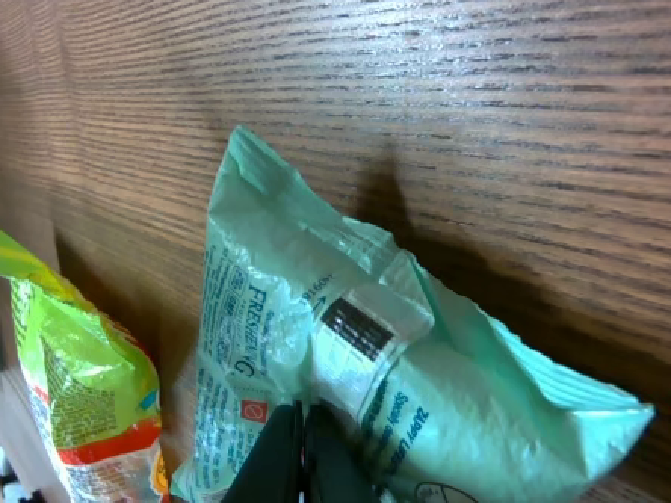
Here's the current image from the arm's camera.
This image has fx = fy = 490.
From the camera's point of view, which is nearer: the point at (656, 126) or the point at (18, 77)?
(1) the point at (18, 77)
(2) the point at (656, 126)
2

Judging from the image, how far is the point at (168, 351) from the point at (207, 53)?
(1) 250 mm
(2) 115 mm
2

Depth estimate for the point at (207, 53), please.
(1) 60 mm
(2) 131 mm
2

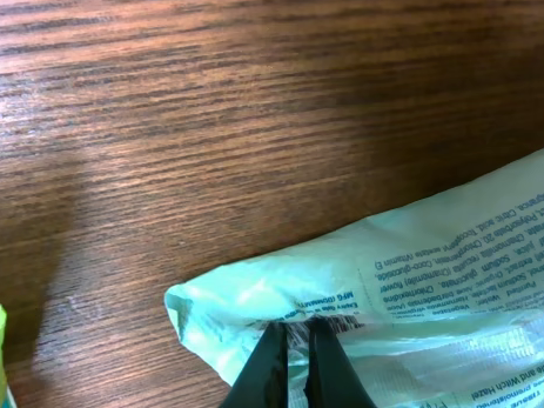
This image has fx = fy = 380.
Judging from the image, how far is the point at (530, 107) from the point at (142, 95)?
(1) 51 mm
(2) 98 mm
2

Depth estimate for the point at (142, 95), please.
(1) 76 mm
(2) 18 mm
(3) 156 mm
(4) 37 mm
1

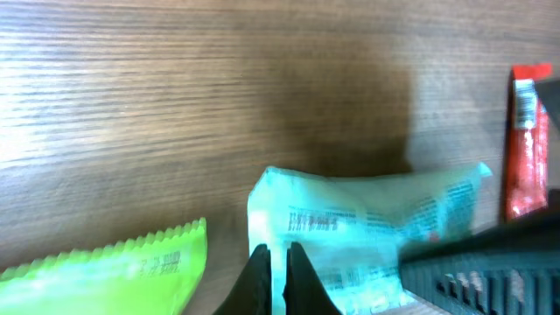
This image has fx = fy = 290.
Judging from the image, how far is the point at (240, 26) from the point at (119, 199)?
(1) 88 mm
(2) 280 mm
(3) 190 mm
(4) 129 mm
1

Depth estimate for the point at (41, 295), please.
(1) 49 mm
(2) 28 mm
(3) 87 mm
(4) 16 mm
3

